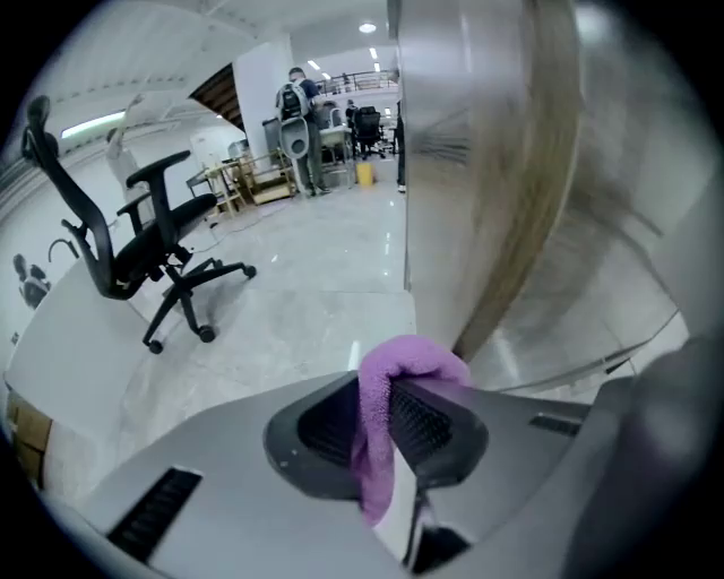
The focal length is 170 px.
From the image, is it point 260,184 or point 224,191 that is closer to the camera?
point 224,191

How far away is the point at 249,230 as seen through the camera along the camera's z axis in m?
1.422

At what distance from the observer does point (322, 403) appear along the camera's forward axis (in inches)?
2.65

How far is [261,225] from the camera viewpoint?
144.7cm

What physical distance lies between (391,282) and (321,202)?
146.8cm

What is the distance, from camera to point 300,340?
52.1cm

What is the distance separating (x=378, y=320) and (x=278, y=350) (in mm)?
339

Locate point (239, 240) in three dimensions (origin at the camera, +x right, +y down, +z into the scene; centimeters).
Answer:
(-110.9, -43.6, 127.6)

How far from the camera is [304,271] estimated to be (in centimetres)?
80.3

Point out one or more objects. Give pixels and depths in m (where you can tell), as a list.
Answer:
- black office chair (118, 256)
- purple cloth (375, 390): 0.093 m

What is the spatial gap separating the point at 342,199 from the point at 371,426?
193.3 cm

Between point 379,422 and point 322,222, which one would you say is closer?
point 379,422

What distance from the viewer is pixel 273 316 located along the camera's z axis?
2.000ft

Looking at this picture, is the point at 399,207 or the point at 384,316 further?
the point at 399,207

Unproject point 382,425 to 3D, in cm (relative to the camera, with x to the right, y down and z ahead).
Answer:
(1.1, 8.7, 9.2)

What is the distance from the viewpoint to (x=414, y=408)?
0.239 ft

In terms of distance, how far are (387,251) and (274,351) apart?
2.214 feet

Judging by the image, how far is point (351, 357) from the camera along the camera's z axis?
468 mm
